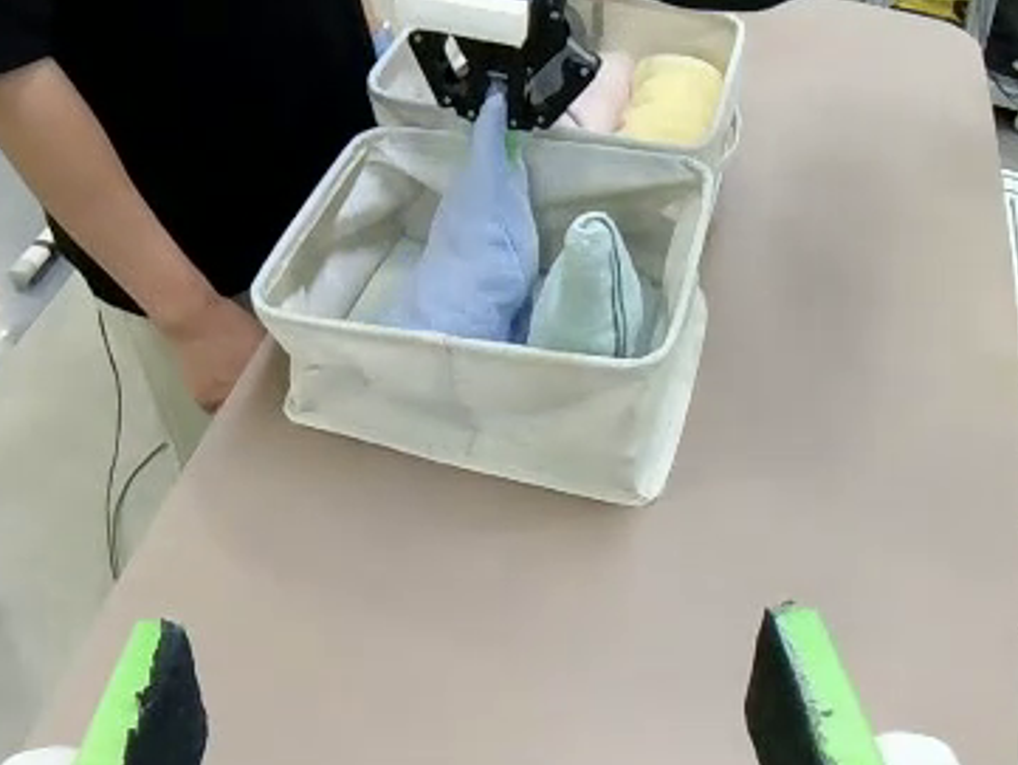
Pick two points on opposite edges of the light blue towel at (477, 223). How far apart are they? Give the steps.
Real size: about 7.5 cm
Endpoints: (440, 206), (538, 250)
Size in pixels = sqrt((538 - 440)^2 + (250 - 206)^2) = 107 px
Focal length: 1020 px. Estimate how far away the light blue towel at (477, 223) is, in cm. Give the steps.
Distance = focal length * real size / size in pixels = 1020 * 7.5 / 107 = 71.5 cm
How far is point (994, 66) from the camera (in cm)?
237.5
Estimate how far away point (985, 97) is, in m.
0.990
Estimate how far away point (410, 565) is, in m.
0.657
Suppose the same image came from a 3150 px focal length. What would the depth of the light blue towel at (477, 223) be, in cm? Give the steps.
Distance = focal length * real size / size in pixels = 3150 * 7.5 / 107 = 220.8 cm
